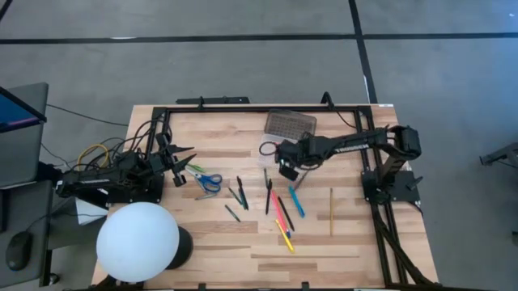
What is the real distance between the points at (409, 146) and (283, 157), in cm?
34.8
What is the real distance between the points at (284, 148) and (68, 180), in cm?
71.3
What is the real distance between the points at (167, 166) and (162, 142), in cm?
7.7
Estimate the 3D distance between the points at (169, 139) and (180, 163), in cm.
10.4
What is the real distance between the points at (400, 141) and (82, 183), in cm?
99.7
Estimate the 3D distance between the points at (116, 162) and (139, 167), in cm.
6.5
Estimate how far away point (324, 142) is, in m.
0.757
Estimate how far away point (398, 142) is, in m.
0.695
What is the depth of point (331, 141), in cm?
75.1
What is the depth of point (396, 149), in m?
0.664
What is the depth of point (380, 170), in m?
0.898
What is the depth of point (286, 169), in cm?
93.3
